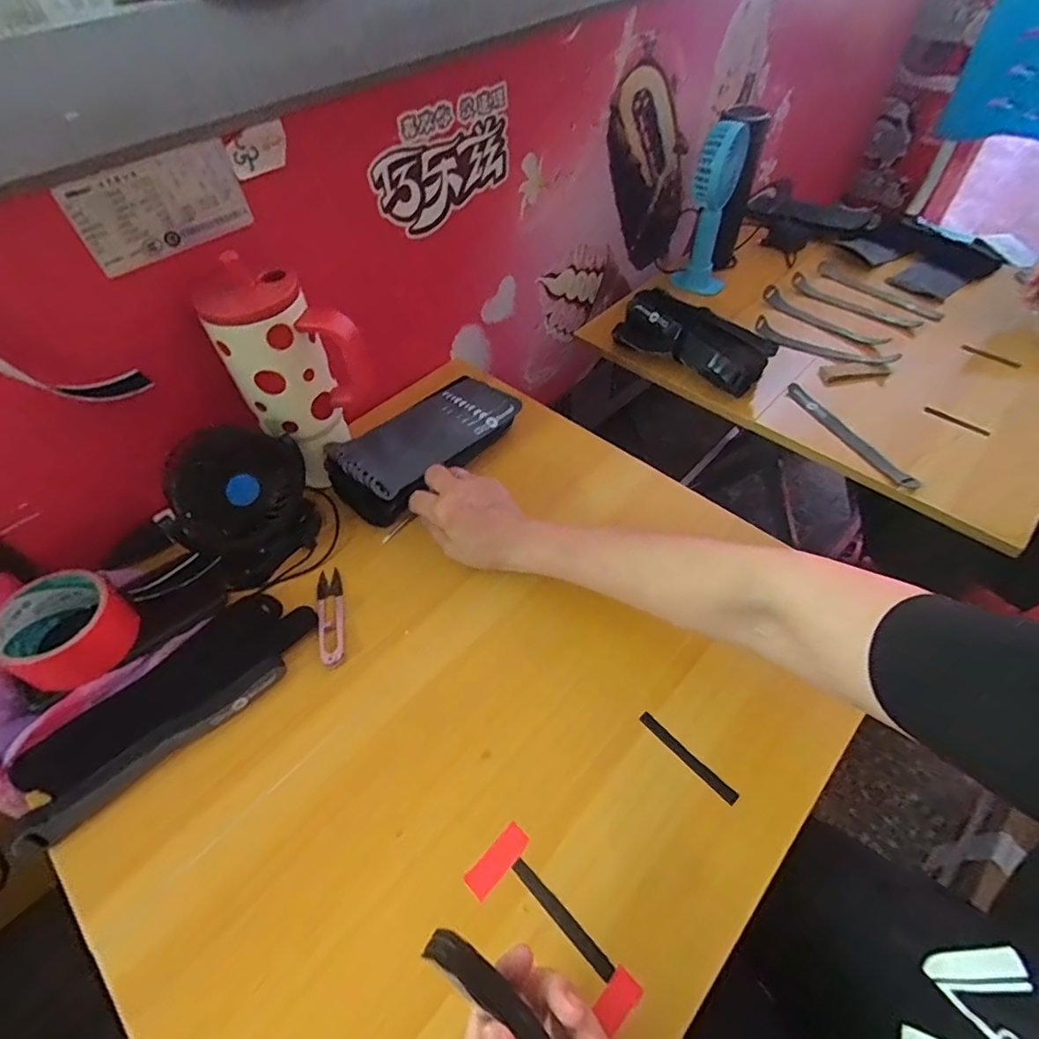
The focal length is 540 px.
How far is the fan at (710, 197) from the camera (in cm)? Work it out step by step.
Edge pixels: (735, 120), (694, 295)
Actual size: about 26.0 cm
Apparent size = sqrt((735 - 694)^2 + (295 - 120)^2) = 180 px
Distance from the camera = focal length * actual size / apparent size = 540 * 26.0 / 180 = 78.0 cm
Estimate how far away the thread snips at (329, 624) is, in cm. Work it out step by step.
Edge pixels: (328, 573), (333, 668)
Actual size: about 8.6 cm
Apparent size = sqrt((333 - 328)^2 + (668 - 573)^2) = 95 px
Distance from the camera = focal length * actual size / apparent size = 540 * 8.6 / 95 = 48.9 cm
